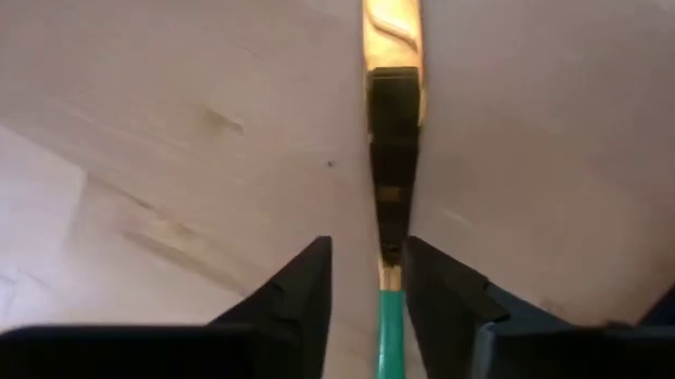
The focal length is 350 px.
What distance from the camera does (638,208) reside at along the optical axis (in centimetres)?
12.0

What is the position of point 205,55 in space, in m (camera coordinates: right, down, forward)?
(-0.047, -0.047, 0.125)

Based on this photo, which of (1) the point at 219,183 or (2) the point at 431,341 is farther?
(1) the point at 219,183

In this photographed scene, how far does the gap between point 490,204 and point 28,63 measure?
180 millimetres

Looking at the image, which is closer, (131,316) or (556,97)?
(556,97)

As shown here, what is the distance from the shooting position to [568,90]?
0.11 metres

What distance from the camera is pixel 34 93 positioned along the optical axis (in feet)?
0.45

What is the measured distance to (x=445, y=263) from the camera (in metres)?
0.08

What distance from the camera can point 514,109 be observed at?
4.61 inches

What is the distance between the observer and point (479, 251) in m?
0.13

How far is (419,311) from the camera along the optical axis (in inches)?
3.78

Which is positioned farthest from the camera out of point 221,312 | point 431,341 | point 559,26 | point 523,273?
point 221,312

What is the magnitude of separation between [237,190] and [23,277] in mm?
115

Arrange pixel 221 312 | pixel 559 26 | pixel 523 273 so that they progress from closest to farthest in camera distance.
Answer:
pixel 559 26, pixel 523 273, pixel 221 312

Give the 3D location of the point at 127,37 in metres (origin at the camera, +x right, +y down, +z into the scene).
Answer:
(-0.076, -0.055, 0.127)

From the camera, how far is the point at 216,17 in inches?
4.77

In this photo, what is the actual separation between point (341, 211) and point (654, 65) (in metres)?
0.11

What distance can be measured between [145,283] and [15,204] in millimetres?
65

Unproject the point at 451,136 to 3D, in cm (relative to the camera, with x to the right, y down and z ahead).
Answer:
(3.9, -1.8, 12.2)

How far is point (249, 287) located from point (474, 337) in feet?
0.34

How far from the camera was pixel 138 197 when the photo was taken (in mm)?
142

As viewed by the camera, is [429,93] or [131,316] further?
[131,316]
